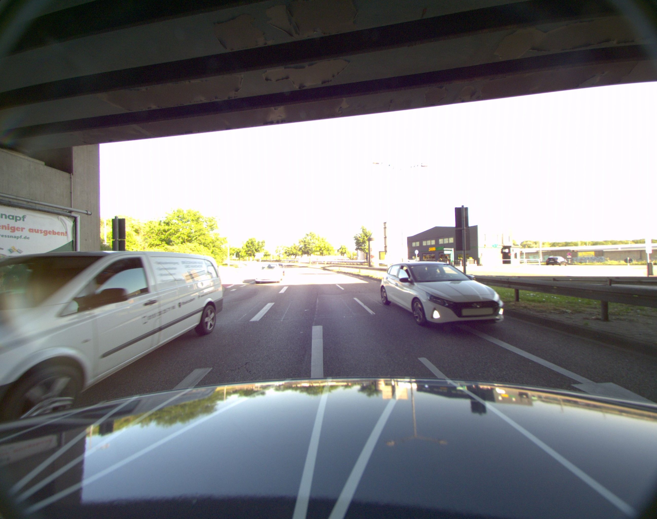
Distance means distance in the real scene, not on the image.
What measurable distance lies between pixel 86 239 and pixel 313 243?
56.6 m

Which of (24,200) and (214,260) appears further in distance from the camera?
(214,260)

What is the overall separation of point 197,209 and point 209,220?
5787 millimetres

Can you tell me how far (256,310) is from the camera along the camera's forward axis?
844 cm

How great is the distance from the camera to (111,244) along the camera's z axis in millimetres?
9725

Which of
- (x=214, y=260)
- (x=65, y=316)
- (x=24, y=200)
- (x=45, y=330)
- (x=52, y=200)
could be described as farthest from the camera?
(x=214, y=260)

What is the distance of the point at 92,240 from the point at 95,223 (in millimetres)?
648

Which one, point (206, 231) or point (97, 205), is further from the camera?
point (206, 231)

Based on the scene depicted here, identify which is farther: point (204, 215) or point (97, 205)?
point (204, 215)

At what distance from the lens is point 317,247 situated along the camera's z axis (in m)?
50.7

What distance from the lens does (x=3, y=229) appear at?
5.91 metres

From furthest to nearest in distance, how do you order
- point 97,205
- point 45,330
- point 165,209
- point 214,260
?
point 165,209 > point 214,260 > point 97,205 > point 45,330

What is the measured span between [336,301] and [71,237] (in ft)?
30.2

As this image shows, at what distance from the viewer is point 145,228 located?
52.8 metres

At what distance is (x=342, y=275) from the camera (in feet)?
84.0

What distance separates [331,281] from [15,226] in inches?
595

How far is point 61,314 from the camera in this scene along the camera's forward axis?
95.9 inches

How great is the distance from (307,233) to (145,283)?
5909 cm

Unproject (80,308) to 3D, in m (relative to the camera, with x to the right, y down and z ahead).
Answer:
(-2.78, 0.52, 2.57)

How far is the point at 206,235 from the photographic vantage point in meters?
52.1

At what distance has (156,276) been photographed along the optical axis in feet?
12.8

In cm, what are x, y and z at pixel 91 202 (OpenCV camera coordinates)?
(-847, -213, 820)

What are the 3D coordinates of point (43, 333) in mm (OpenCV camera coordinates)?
(-2790, 698, 2252)
